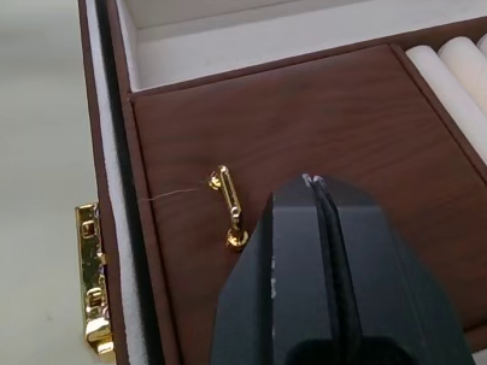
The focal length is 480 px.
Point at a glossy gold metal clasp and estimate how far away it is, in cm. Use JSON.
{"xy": [98, 331], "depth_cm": 9.7}
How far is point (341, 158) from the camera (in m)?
0.12
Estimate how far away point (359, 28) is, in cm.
19.3
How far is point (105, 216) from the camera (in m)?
0.10
